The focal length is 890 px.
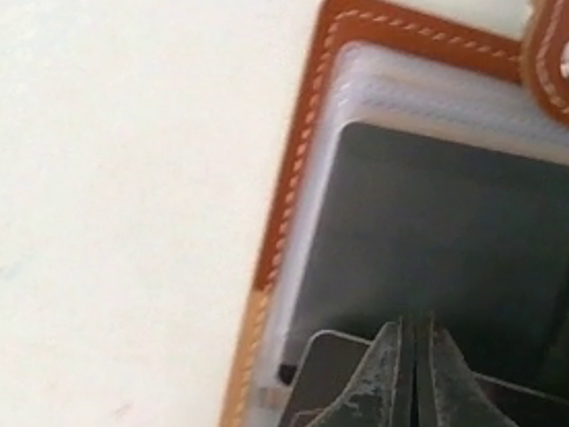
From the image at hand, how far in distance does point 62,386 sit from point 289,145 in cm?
6.2

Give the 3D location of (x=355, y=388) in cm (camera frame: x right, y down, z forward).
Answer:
(0.9, 2.2, 10.9)

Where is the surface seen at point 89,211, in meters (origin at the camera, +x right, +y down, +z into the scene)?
(-0.034, 0.000, 0.168)

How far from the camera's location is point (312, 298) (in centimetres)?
15.7

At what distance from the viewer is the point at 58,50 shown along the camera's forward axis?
16.2 cm

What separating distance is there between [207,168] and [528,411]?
7.3cm

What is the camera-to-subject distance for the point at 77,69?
163 millimetres

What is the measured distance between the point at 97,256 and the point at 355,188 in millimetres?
51

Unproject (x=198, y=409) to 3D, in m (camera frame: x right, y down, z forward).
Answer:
(-0.016, 0.038, 0.177)

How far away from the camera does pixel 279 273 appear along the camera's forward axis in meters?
0.160

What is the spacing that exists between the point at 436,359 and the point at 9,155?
8.7 centimetres

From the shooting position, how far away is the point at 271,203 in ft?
0.561

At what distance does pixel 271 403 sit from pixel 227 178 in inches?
1.72

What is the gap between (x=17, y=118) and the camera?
0.537 ft

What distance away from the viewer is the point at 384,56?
153mm

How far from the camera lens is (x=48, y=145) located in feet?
0.542

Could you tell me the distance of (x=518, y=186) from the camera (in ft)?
0.499

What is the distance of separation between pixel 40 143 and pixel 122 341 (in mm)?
39
